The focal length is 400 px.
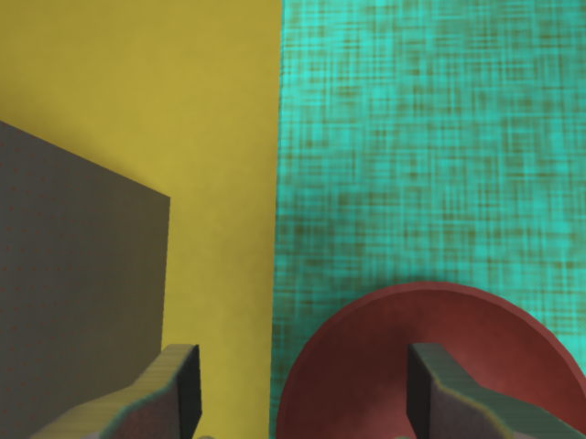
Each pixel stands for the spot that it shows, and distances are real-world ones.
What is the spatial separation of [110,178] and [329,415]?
654 mm

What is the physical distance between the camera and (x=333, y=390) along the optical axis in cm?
16.5

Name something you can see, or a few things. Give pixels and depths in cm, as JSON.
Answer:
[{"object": "bowl", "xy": [372, 362], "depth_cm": 16.8}]

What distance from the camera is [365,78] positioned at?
0.188m

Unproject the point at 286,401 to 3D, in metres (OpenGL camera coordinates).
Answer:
(-0.003, -0.067, -0.147)

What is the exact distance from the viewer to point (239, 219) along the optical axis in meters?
0.957

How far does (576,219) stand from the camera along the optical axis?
173mm

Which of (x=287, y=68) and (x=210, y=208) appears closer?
(x=287, y=68)

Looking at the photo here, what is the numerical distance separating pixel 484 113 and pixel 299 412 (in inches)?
5.92

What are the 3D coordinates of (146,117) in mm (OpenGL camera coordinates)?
(-370, 257, -1008)

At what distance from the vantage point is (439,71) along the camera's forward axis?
18.5 cm

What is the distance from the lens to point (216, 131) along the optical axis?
988mm

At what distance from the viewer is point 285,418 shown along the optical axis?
0.147 m

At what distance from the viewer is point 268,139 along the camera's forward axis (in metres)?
0.975

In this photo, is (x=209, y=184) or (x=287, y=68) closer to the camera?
(x=287, y=68)

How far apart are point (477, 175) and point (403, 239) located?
4.4 cm

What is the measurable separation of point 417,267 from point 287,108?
9.4 cm
